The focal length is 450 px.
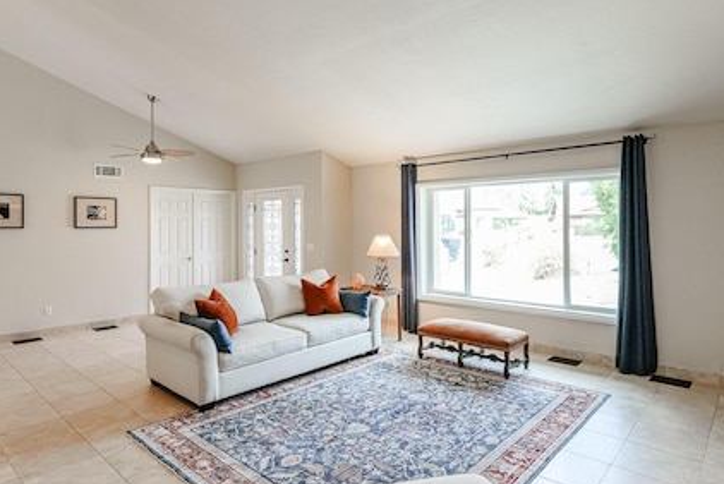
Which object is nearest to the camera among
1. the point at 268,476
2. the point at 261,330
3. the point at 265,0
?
the point at 268,476

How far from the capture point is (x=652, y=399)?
3789 millimetres

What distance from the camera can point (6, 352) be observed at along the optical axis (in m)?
5.02

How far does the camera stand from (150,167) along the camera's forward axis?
21.9 ft

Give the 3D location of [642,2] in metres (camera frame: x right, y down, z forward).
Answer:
(1.71, -1.47, 2.76)

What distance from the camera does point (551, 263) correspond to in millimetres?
5092

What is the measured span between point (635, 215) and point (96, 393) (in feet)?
16.5

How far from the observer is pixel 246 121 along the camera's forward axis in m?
5.71

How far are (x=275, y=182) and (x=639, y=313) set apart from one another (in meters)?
5.02

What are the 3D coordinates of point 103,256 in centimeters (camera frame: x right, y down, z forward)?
(-361, 19, 627)

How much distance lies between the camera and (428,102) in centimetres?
444

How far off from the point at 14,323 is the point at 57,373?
1.76 meters

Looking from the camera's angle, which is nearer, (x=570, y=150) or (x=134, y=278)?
(x=570, y=150)

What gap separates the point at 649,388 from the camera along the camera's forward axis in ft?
13.2

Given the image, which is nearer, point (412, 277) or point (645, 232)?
point (645, 232)

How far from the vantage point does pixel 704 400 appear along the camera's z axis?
375 cm

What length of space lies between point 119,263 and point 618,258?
627cm

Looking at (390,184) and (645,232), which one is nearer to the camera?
(645,232)

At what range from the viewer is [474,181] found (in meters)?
5.45

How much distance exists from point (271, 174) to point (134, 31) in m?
3.13

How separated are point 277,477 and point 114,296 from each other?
15.9 feet

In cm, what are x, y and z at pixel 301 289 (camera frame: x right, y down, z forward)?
(-67, 50, 492)

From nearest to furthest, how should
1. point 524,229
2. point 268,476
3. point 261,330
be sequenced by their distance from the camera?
point 268,476 < point 261,330 < point 524,229
